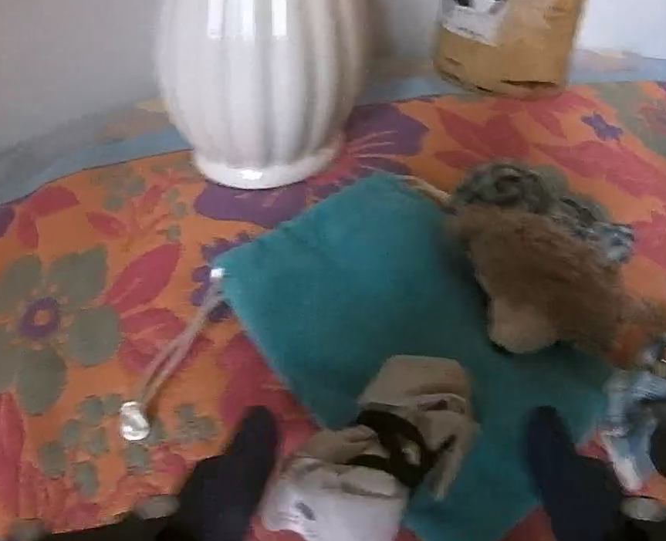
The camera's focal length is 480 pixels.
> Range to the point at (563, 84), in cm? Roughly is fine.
27 centimetres
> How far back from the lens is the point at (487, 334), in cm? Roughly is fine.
13 centimetres
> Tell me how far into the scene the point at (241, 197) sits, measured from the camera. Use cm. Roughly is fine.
20 centimetres
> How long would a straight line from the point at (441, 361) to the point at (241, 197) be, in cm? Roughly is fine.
12 centimetres
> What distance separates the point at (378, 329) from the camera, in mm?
146 millimetres
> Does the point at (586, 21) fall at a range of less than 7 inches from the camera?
no
